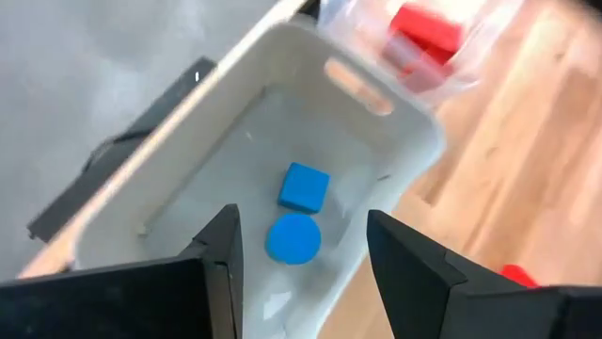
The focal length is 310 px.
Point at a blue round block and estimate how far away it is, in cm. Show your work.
Position in the image: (293, 241)
Edge pixels: (267, 239), (320, 239)
Size in pixels = 320 - 267 = 53 px
True size ≈ 3.1 cm
Depth = focal length · true size / size in pixels = 310 · 3.1 / 53 = 18.1 cm
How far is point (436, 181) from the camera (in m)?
0.277
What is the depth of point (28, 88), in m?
1.086
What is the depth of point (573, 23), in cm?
35.4
